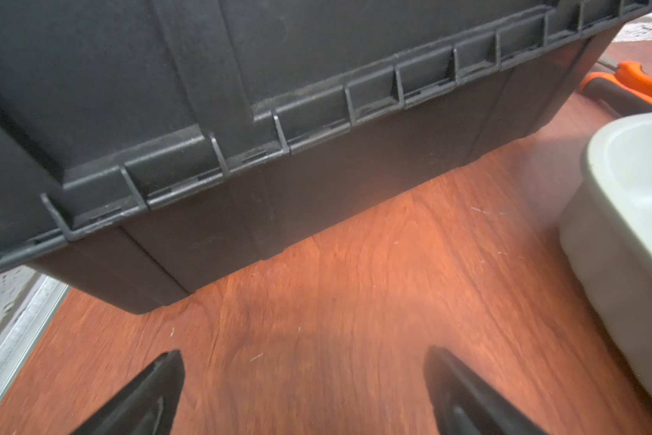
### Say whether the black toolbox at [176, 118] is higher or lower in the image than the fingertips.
Higher.

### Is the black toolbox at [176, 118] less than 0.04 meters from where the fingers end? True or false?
False.

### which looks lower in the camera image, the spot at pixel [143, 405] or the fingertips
The spot at pixel [143, 405].

